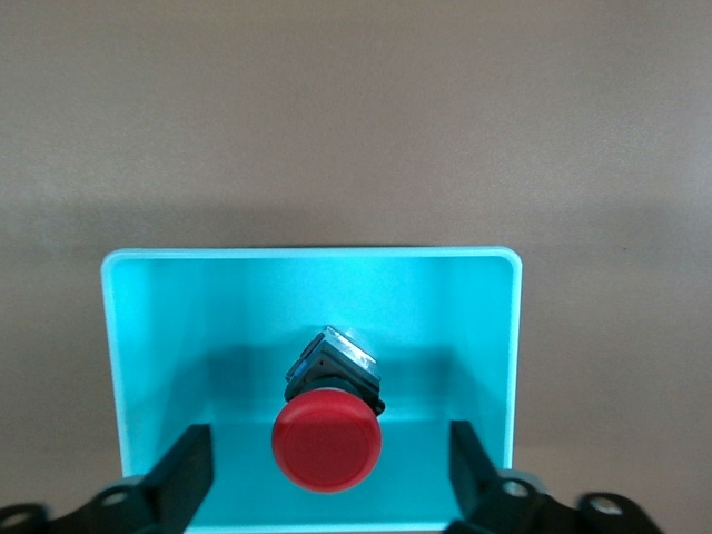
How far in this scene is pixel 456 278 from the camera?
0.208m

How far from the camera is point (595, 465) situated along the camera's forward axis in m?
0.234

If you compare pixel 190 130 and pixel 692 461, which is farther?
pixel 692 461

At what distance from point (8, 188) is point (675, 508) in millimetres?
388

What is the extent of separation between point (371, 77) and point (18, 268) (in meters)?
0.196

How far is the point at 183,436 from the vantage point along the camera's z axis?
13.9cm

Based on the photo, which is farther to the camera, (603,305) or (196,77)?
(603,305)

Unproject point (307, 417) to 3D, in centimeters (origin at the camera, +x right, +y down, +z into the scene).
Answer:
(-1.7, 4.7, 14.0)

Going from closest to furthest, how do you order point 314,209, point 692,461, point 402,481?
point 402,481, point 314,209, point 692,461

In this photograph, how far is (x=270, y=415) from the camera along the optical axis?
0.224 meters

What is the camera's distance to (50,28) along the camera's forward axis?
0.195 meters

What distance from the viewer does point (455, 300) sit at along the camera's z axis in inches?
8.35

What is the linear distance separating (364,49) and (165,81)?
0.094 m

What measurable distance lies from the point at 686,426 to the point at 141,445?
0.884ft

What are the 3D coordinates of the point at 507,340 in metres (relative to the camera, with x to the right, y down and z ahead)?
(0.053, 0.025, 0.155)

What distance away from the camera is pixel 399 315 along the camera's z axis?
21.8 centimetres

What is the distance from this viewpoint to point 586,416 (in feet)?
0.753
